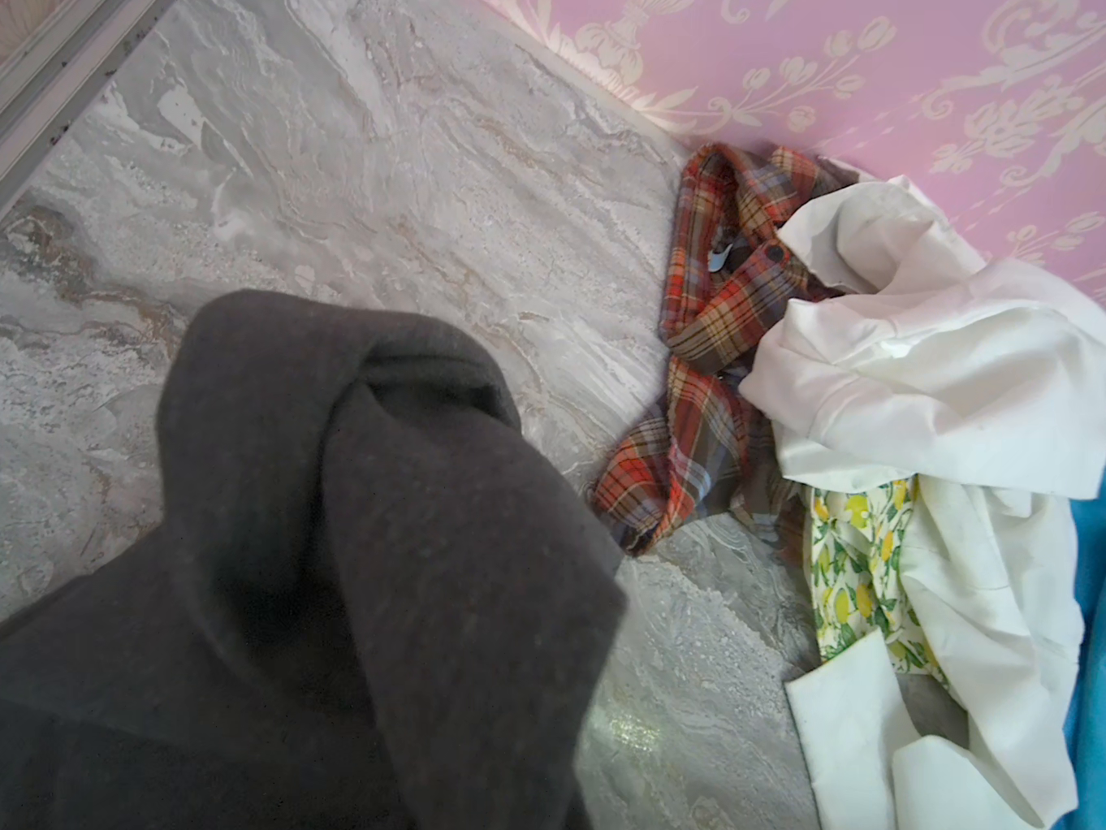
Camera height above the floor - 304 millimetres
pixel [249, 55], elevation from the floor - 0 millimetres
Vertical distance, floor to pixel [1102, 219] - 145 millimetres
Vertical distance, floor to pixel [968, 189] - 101 millimetres
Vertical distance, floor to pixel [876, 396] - 131 millimetres
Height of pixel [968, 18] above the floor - 175 millimetres
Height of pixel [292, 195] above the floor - 0 millimetres
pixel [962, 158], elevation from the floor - 115 millimetres
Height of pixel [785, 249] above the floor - 57 millimetres
